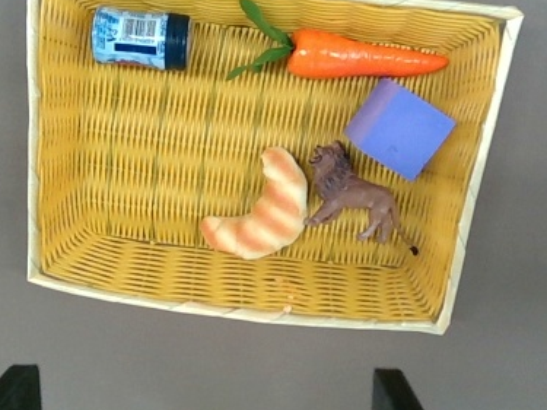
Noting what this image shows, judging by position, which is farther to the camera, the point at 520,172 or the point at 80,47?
the point at 520,172

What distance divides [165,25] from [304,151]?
17.1 cm

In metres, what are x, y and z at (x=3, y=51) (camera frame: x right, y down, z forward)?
(-0.247, -0.140, 0.498)

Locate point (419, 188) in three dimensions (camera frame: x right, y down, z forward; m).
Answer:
(0.137, -0.016, 0.537)

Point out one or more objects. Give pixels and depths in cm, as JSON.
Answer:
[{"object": "yellow basket", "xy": [50, 188], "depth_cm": 49.3}]

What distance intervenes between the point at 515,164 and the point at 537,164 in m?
0.021

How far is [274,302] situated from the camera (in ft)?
1.724

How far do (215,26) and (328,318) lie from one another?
28.0 cm

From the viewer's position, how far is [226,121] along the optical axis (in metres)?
0.521

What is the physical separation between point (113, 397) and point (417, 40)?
0.485 m

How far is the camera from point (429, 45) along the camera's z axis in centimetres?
49.9

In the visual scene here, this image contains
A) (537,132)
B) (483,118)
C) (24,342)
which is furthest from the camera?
(24,342)

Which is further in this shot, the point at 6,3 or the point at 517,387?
the point at 517,387

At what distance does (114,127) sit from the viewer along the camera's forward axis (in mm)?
520

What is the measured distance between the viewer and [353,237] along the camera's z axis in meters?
0.556

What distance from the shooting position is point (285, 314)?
51.8cm

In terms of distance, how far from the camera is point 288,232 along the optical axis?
20.31 inches

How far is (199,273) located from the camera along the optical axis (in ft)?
1.772
